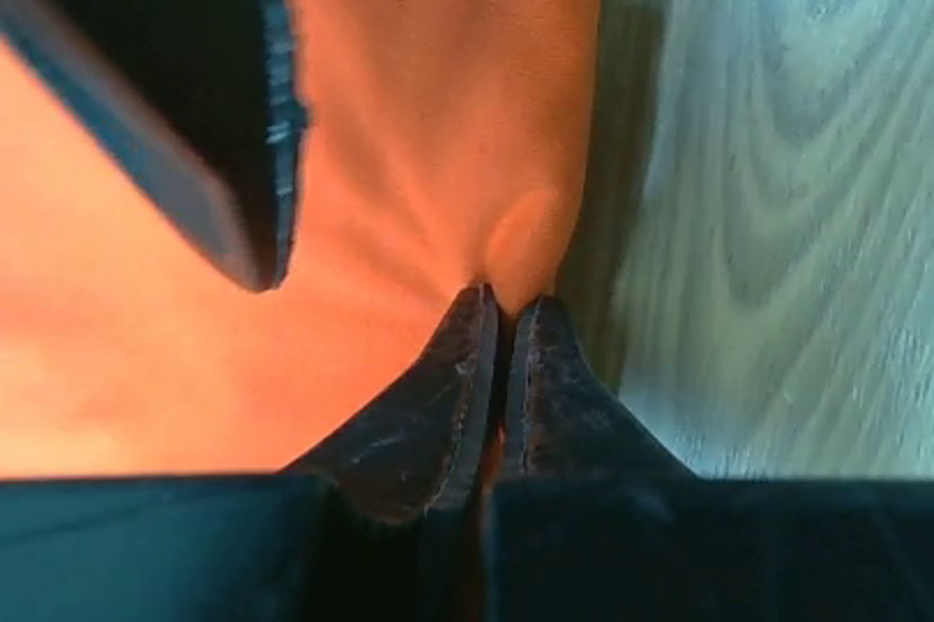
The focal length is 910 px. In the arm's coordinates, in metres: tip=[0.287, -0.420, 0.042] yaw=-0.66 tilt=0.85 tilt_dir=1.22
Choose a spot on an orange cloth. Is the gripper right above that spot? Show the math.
Orange cloth: pixel (14, 323)
Where the gripper would land: (556, 288)
Offset right in the picture ≈ -0.123 m
Offset up in the picture ≈ -0.012 m
Picture right, in the arm's axes = (cos(yaw), sin(yaw)) = (cos(-0.66), sin(-0.66)) = (0.790, -0.613)
Picture up, in the arm's axes = (-sin(yaw), cos(yaw)) = (0.613, 0.790)
Move = offset right × picture right + offset up × picture up = -0.123 × (0.790, -0.613) + (-0.012) × (0.613, 0.790) = (-0.105, 0.066) m
New position = tip + move = (0.287, -0.420) + (-0.105, 0.066) = (0.182, -0.354) m
Length of the move = √((-0.105)² + 0.066²) = 0.124 m
Lined up (within 0.02 m)? 0.124 ≥ 0.02, so no
